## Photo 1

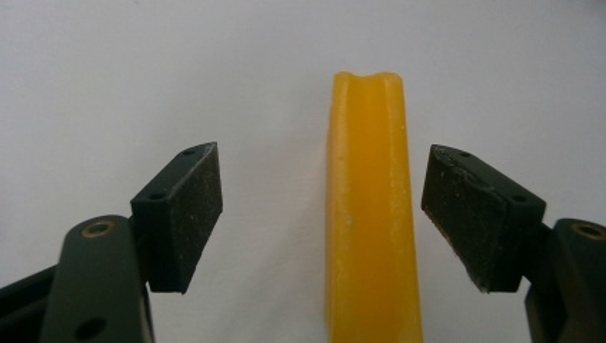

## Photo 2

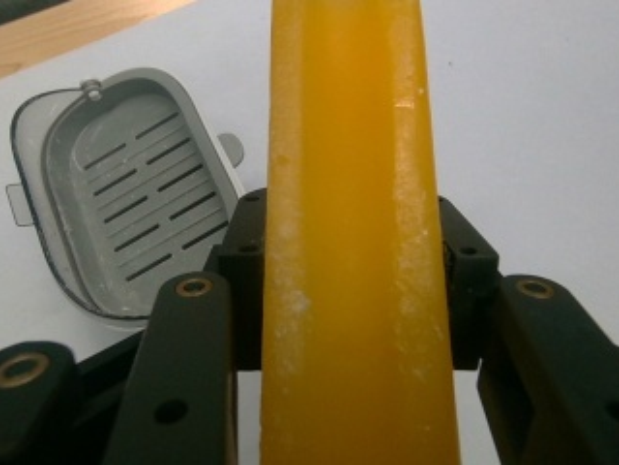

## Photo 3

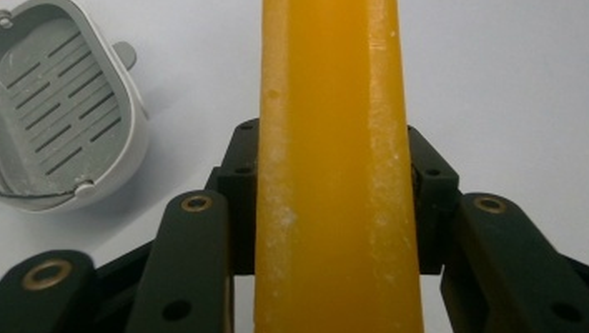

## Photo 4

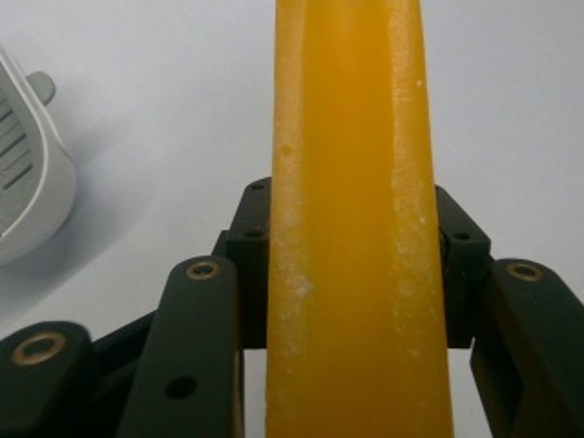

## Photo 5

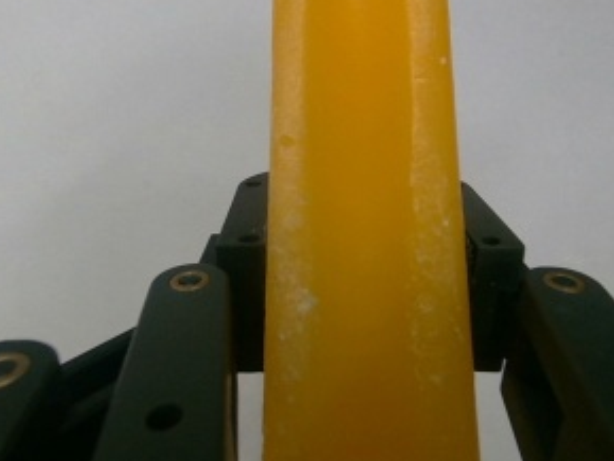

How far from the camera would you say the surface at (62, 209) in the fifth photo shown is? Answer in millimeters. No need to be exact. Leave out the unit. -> 197
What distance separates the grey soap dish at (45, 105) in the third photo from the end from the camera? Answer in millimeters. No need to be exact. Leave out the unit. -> 209
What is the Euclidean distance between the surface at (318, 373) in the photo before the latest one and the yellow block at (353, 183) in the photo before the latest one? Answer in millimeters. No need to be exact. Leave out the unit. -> 30
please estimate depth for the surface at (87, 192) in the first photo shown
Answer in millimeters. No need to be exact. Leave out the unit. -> 189
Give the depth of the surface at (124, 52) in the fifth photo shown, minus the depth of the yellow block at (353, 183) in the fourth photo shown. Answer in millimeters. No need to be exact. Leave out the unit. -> 155
